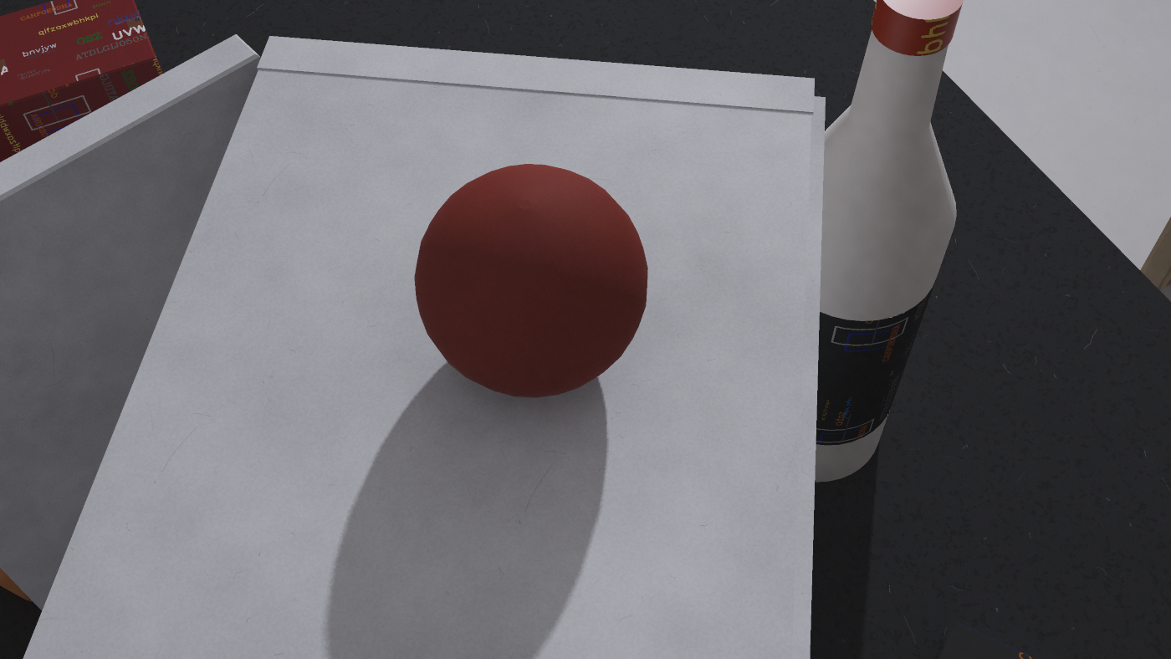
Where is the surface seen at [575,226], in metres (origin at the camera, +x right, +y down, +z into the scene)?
(-0.002, -0.023, 0.281)

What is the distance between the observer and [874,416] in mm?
628

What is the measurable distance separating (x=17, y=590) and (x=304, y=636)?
0.405 metres

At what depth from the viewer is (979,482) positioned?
67.1 centimetres

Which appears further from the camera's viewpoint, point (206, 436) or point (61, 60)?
point (61, 60)

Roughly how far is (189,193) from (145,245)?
0.023 metres

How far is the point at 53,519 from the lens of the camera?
0.467m

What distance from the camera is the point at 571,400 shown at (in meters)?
0.318

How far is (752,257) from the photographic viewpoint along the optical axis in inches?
13.53

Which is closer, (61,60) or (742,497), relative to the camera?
(742,497)

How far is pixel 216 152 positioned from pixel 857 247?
0.848ft

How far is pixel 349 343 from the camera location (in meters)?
0.329

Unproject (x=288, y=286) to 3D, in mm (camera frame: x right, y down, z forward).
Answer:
(-81, -12, 340)

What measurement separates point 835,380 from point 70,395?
0.336 m

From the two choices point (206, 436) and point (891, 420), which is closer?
point (206, 436)

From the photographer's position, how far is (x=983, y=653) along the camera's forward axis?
0.600 m

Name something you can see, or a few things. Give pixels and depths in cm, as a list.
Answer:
- bottle [880, 228]: 50.9 cm

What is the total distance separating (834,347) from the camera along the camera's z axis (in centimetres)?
56.9
